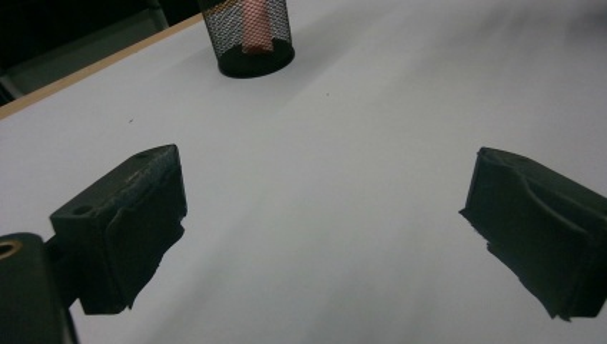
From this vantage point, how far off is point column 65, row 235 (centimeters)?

6

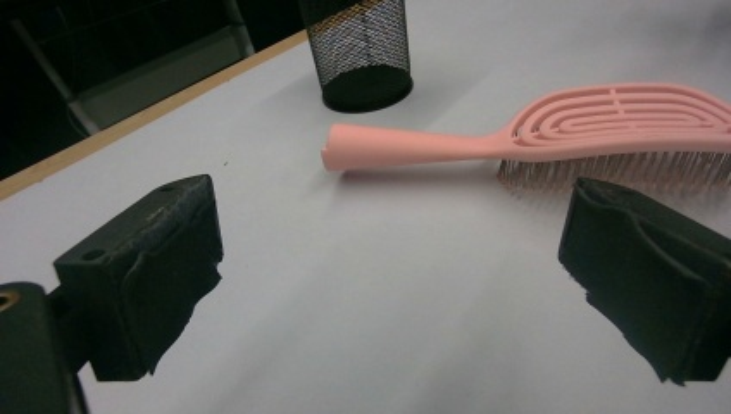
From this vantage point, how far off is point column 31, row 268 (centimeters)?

23

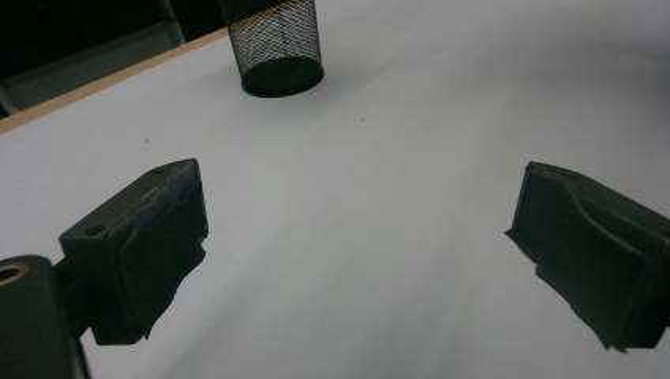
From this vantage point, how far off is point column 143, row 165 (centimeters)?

26

